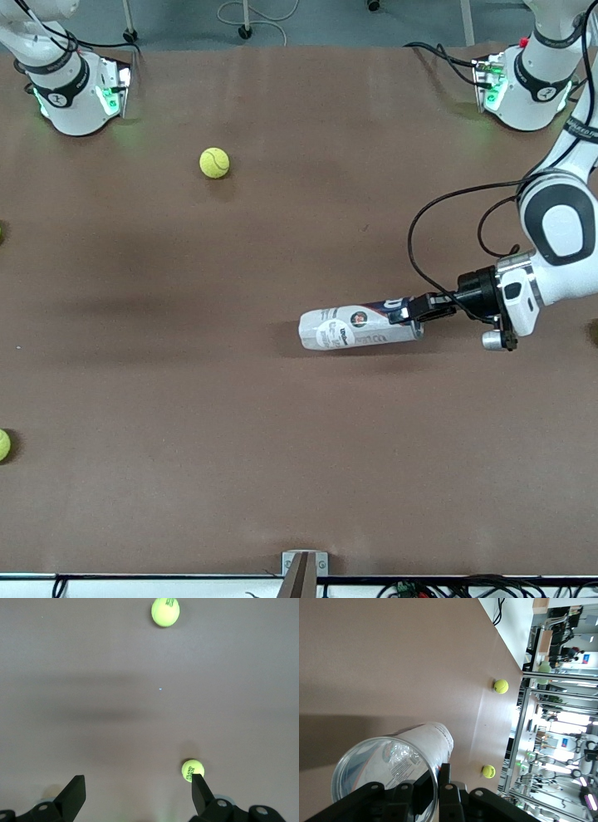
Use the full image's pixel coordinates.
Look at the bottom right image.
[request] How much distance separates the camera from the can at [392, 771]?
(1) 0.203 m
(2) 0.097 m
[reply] 1
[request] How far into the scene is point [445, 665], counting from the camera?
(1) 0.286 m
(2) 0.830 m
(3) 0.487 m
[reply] 3
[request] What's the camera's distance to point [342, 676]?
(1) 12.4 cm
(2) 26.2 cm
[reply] 2
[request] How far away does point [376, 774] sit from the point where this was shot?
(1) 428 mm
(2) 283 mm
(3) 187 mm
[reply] 3
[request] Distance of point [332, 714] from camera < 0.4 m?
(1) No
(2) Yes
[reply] 2
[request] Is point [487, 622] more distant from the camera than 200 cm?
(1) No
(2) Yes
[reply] 1
